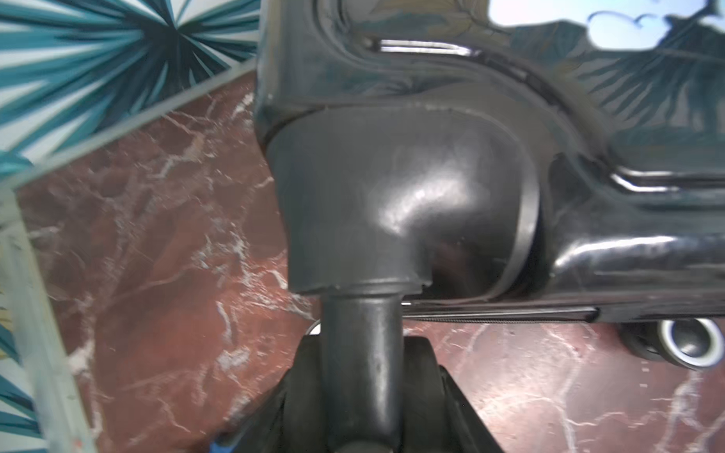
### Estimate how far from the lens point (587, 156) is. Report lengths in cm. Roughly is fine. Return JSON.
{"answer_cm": 6}

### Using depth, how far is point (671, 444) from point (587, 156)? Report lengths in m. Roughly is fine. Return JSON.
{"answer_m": 0.39}

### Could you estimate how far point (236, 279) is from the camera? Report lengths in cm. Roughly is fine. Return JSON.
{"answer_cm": 29}

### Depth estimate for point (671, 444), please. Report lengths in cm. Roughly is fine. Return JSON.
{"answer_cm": 26}

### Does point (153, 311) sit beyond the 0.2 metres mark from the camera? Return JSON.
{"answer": true}

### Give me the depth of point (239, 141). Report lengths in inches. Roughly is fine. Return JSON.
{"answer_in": 13}

